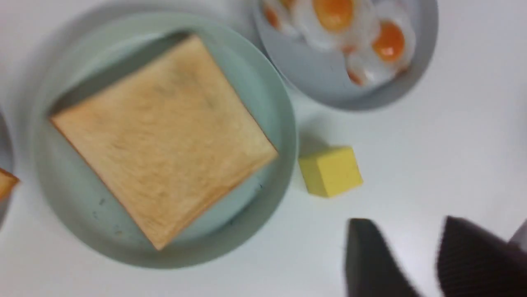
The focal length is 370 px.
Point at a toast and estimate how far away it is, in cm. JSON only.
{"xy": [165, 134], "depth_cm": 26.8}
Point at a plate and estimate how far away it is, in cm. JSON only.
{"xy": [90, 211], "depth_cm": 26.5}
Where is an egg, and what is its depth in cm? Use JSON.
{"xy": [335, 23], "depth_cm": 31.7}
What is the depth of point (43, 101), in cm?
24.4
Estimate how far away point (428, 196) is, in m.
0.377
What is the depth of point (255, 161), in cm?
29.3
